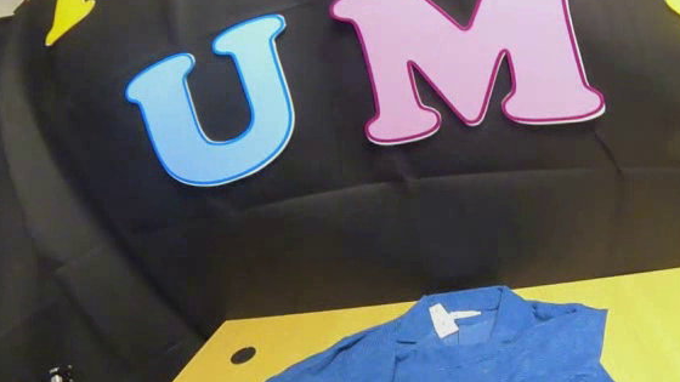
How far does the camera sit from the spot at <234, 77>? 64.1 centimeters
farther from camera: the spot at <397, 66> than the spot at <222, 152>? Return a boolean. false
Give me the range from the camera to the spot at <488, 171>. 57.1 centimeters
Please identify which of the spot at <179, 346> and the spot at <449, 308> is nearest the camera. the spot at <449, 308>
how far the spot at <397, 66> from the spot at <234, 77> 27.3 centimeters
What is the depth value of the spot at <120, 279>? 79.9 centimeters
